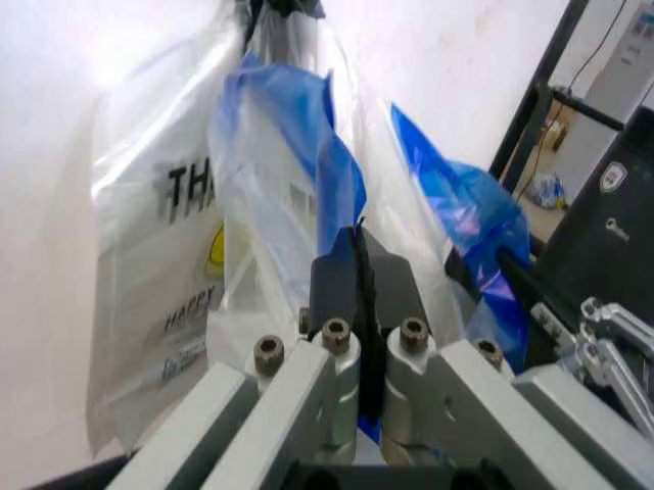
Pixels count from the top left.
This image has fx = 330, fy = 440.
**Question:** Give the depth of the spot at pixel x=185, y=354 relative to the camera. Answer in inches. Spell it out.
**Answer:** sixteen inches

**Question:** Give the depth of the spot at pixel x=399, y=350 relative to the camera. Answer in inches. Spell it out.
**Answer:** three inches

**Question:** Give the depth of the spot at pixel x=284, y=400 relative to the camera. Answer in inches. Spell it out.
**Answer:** three inches

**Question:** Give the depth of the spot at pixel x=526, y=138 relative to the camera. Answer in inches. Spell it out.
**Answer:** forty-one inches

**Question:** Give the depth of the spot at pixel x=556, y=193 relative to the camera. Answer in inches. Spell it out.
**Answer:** eighty-seven inches

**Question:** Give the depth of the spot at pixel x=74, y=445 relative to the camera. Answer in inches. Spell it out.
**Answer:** eighteen inches

